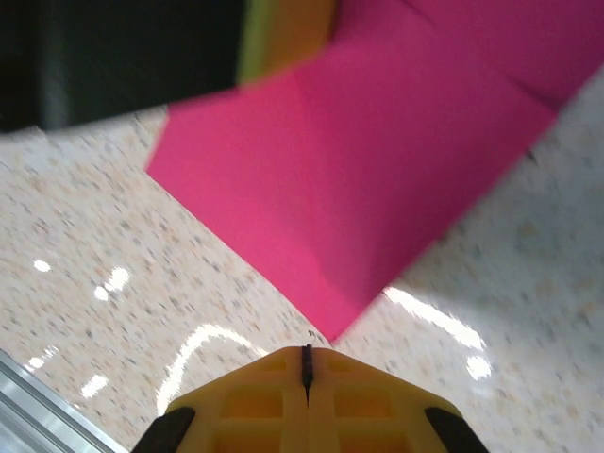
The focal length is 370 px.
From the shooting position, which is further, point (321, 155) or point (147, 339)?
point (147, 339)

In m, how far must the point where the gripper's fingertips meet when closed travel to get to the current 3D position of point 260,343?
0.06

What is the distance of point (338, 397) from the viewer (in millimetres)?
70

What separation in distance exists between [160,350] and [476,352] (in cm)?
13.2

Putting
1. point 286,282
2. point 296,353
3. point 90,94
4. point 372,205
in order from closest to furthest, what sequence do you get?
1. point 90,94
2. point 296,353
3. point 372,205
4. point 286,282

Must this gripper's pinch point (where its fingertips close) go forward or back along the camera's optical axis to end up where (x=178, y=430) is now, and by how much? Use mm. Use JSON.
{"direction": "back", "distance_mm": 36}

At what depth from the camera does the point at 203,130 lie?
126 mm

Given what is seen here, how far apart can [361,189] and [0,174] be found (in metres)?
0.18

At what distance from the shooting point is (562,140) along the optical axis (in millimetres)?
88

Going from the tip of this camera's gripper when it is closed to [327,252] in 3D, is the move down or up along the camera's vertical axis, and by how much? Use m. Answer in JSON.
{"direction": "up", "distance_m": 0.027}

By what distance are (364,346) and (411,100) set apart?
0.264 ft

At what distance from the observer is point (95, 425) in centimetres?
21.1

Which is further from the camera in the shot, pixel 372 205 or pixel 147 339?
pixel 147 339

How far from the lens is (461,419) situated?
0.196ft

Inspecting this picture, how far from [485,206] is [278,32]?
68 mm

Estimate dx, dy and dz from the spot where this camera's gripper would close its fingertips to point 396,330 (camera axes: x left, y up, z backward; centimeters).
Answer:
(-2.9, 0.2, -2.8)

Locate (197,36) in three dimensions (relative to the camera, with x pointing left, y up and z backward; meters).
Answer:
(0.019, 0.035, -0.066)

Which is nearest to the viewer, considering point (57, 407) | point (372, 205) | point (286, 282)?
point (372, 205)

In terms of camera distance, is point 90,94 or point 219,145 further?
point 219,145

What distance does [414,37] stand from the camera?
0.09m

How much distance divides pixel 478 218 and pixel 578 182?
24mm

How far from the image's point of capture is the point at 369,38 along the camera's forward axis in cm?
9.8

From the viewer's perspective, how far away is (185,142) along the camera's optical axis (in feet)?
0.43

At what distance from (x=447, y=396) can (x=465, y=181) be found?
7.1 centimetres

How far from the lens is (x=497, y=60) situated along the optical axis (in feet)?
0.29

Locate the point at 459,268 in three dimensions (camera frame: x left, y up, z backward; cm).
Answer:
(-4.5, -1.1, -10.7)

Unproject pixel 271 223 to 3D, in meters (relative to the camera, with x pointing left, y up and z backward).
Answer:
(0.011, 0.002, -0.126)
